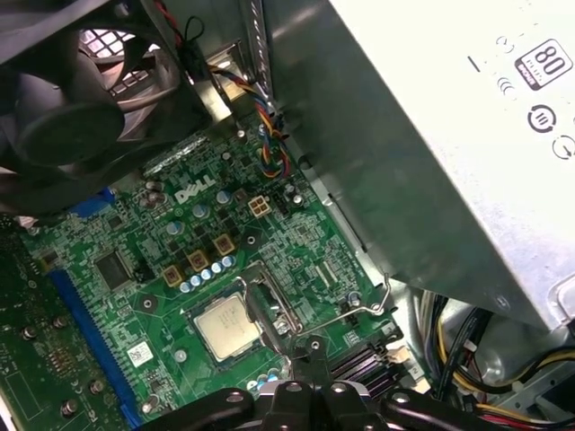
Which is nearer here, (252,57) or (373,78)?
(373,78)

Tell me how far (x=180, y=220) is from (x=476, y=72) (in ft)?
0.603

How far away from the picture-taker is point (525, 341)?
0.224 m

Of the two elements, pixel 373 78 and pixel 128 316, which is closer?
pixel 373 78

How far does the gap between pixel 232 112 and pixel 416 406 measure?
172 millimetres

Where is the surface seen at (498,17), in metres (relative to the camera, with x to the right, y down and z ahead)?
(0.050, -0.048, 0.083)

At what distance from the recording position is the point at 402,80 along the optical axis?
0.083 metres

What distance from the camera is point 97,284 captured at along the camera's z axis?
8.72 inches

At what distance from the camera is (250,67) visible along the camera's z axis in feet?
0.709

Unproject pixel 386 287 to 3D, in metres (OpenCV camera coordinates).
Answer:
(0.063, 0.043, 0.227)

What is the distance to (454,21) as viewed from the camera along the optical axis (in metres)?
0.083

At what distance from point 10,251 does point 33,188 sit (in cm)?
6.5

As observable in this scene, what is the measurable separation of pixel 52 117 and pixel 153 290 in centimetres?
13.2

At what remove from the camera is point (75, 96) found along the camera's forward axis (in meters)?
0.116

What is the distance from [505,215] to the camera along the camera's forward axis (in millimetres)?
80

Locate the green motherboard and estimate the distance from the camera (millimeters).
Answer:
(135, 269), 216 millimeters

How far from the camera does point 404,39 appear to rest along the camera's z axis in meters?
0.083

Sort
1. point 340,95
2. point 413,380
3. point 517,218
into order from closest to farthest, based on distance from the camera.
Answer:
point 517,218, point 340,95, point 413,380
